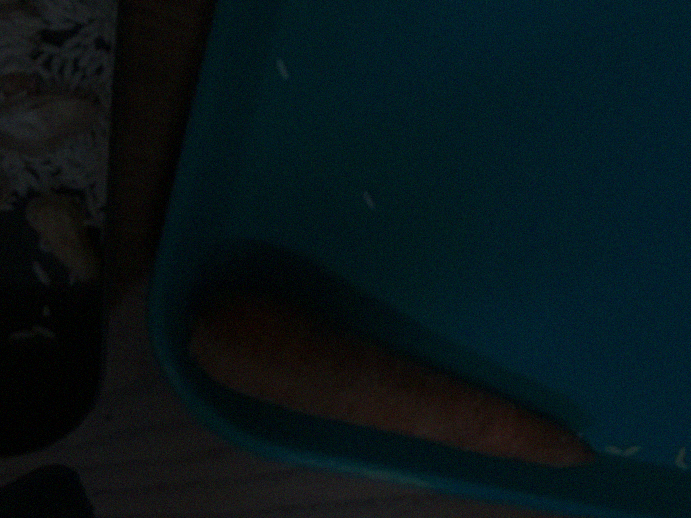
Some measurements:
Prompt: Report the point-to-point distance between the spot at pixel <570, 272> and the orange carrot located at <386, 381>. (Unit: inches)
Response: 2.5

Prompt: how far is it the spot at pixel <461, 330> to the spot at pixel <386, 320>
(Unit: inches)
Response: 0.9

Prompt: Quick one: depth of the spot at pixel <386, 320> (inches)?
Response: 10.3

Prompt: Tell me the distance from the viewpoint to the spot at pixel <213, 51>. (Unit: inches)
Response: 8.7

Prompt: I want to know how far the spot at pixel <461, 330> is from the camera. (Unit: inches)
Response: 10.3

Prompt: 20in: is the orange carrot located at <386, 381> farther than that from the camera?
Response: no

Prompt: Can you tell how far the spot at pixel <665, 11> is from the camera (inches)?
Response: 9.1

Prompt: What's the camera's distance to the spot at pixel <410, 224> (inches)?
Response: 9.9

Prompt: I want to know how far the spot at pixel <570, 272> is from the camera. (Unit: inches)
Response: 10.1

